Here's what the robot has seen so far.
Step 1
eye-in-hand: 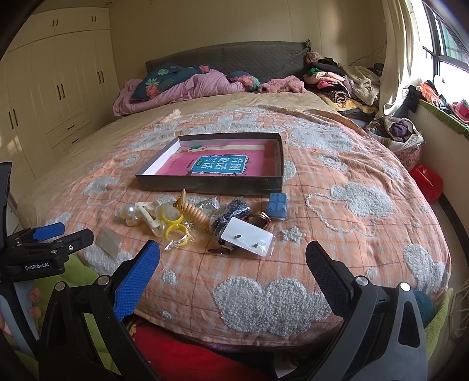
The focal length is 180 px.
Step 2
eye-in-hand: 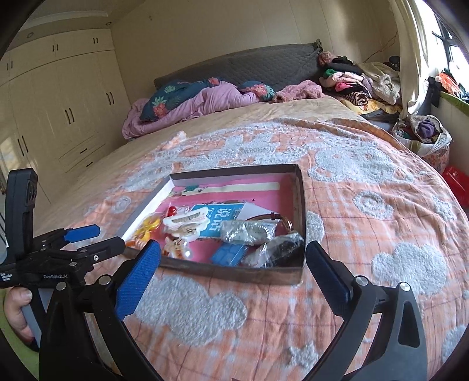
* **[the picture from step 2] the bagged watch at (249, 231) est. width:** 3.2 centimeters.
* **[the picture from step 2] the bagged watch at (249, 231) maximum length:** 6.9 centimeters.
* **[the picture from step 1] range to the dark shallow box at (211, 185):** 32.6 centimeters.
